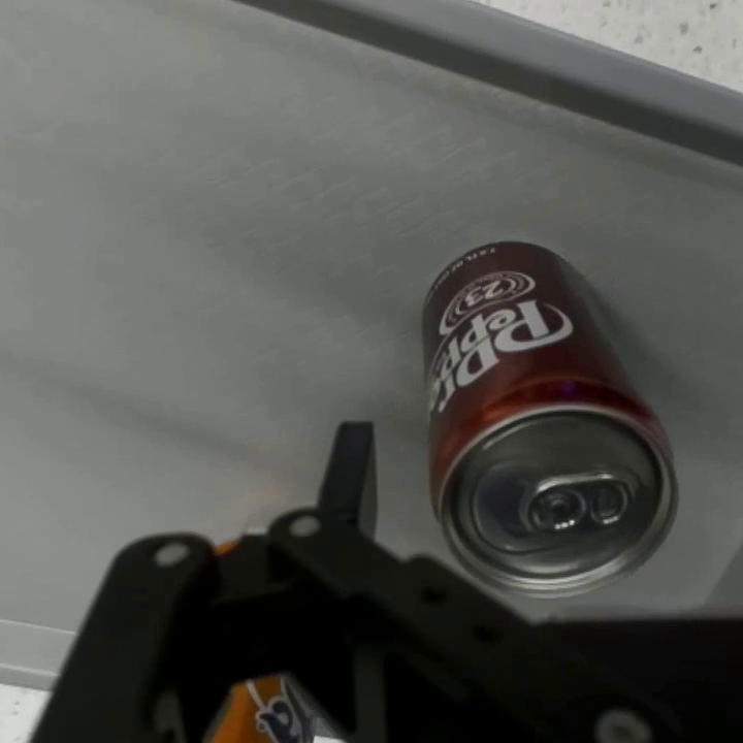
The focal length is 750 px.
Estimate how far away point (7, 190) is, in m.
0.24
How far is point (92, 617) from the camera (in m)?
0.09
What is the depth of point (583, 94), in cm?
22.3
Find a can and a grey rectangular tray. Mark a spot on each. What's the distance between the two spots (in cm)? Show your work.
Can: pixel (550, 455), depth ≈ 16.4 cm
Grey rectangular tray: pixel (128, 202), depth ≈ 23.9 cm
Difference in the image plane ≈ 14.1 cm
Depth difference = 23.9 - 16.4 = 7.5 cm
Distance = √(difference in the image plane² + depth difference²) = √(14.1² + 7.5²) = 16.0 cm
